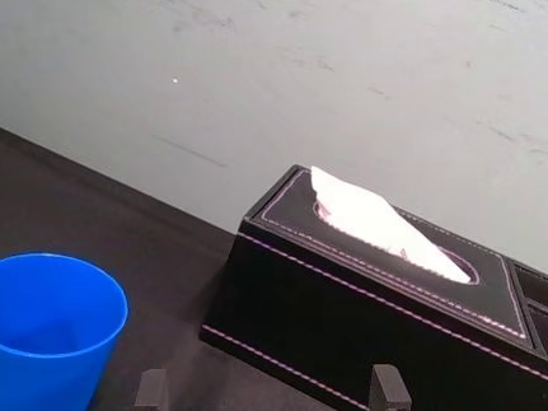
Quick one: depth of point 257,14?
0.645 meters
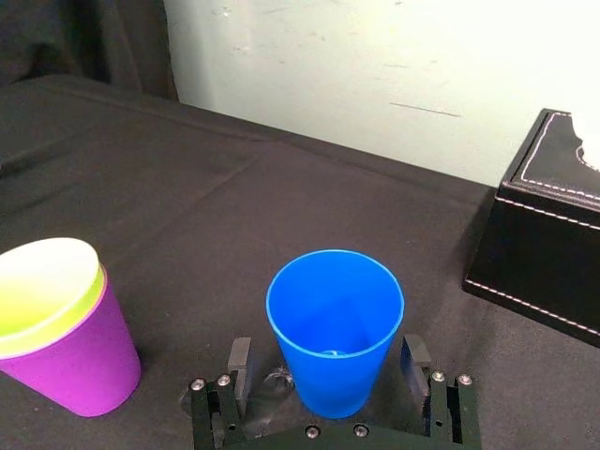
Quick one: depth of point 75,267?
0.196 meters
